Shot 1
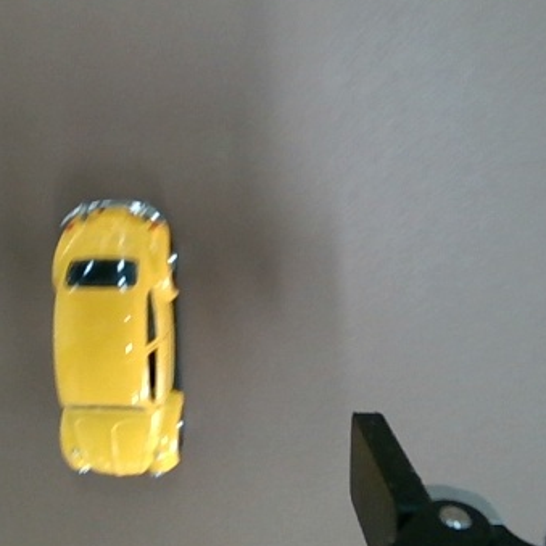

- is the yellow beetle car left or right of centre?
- left
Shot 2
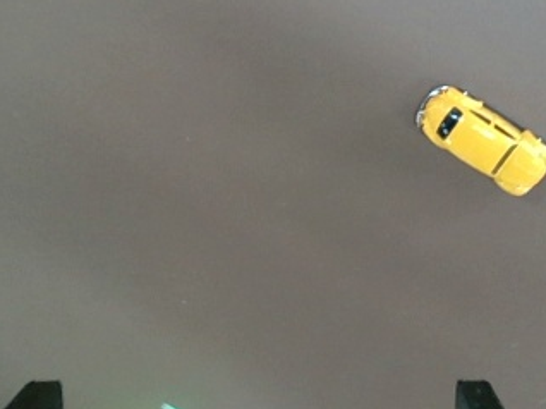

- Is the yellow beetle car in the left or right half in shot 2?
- right
